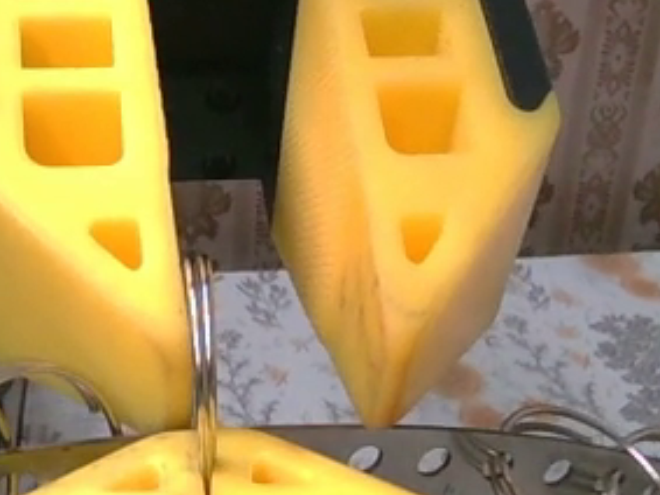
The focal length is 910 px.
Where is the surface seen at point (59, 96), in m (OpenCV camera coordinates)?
(-0.030, -0.017, 0.098)

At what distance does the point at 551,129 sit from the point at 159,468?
6.0 centimetres

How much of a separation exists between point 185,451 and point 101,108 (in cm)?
3.9

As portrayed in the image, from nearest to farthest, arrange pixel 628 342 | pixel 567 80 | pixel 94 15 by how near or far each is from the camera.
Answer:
pixel 94 15
pixel 628 342
pixel 567 80

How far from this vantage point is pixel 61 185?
9.2cm

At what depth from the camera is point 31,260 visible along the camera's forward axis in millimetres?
91

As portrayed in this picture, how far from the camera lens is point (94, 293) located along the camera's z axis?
88 mm

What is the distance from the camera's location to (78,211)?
0.298 feet

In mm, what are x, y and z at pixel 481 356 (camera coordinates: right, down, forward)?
(98, 70, 640)

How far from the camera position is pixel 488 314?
11.2 cm

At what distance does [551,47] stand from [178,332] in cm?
72.4

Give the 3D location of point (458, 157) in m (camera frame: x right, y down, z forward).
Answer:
(0.014, -0.010, 0.105)

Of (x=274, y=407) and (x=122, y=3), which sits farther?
(x=274, y=407)

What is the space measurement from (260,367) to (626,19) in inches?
16.56

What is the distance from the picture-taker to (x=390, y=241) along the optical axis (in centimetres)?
9.8

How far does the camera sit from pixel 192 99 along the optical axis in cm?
15.8

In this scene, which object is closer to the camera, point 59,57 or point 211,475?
point 211,475

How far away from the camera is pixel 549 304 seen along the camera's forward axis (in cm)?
70.4

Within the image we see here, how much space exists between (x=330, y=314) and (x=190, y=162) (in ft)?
0.193

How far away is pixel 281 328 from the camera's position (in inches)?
25.55

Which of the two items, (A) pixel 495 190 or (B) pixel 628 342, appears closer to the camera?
(A) pixel 495 190

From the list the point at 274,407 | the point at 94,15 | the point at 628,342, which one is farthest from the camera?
the point at 628,342

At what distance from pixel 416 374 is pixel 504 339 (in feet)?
1.881
